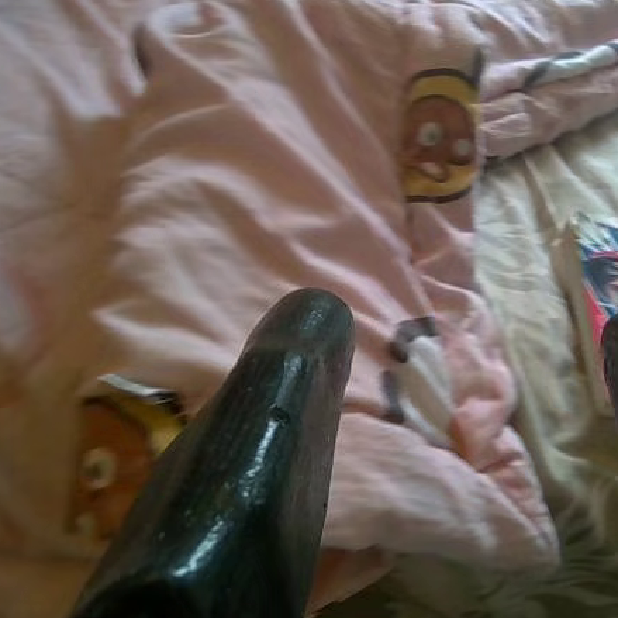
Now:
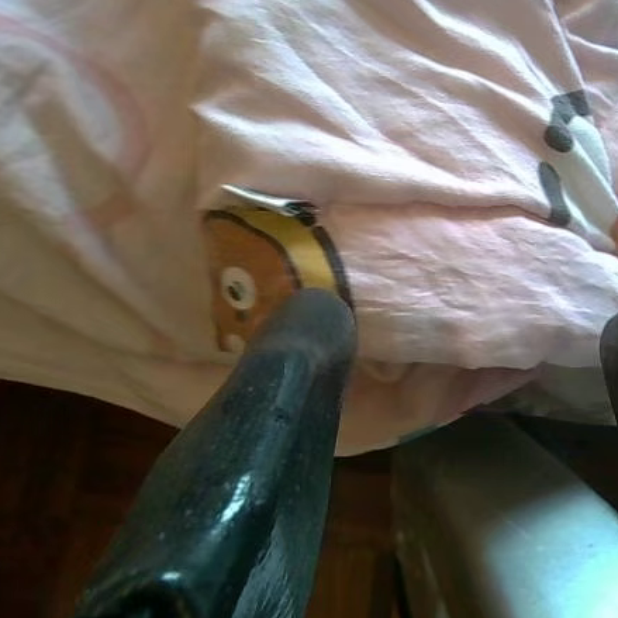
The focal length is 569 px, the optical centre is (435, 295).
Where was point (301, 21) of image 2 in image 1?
[198, 254]
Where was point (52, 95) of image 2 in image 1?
out of view
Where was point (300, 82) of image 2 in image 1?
[188, 298]
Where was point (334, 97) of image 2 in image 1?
[215, 311]
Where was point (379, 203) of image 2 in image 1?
hidden
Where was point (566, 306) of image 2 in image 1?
[395, 492]
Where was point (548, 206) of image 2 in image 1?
[385, 405]
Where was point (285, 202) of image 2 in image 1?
[155, 391]
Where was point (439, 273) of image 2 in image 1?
hidden
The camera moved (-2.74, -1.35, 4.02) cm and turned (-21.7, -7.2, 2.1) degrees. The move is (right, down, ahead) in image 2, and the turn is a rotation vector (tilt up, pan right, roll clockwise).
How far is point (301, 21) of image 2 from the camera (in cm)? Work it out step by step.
Same point in image 1: (198, 254)
Lens distortion: small
Without the rotation = (198, 254) rotated by (21.7, 7.2, -2.1) degrees = (254, 35)
Shift in x = 254 - 301 = -47 px
Pixels from centre = 254 - 435 = -181 px
Depth = (focal length * move right - pixels from centre * move ahead) / shift = (569 * (-2.74) - (-181) * 4.02) / (-47) = (-1559.06 - (-727.62)) / (-47) = -831.44 / (-47) = 17.7 cm
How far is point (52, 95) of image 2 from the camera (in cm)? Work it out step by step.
Same point in image 1: out of view, so can't triangulate
Depth by eye ~ 21.2 cm
